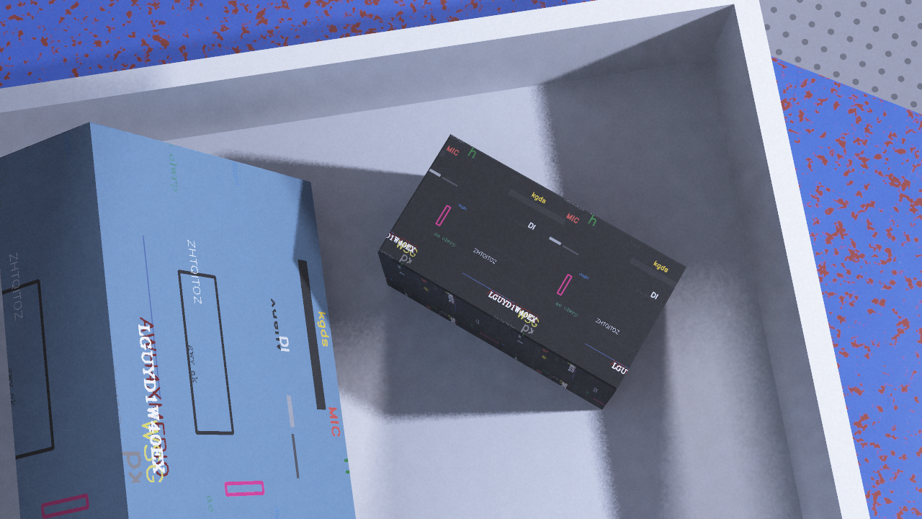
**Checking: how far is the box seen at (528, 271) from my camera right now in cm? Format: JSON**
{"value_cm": 62.6}

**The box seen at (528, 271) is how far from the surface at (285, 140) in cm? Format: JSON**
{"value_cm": 16.5}

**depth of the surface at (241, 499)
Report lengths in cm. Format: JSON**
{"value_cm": 58.2}

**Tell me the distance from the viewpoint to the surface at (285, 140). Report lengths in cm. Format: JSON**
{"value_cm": 71.9}

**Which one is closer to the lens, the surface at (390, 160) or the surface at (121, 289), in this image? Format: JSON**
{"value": "surface at (121, 289)"}

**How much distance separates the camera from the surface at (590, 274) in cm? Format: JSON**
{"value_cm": 62.6}

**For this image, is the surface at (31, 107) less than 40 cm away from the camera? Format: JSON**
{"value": false}

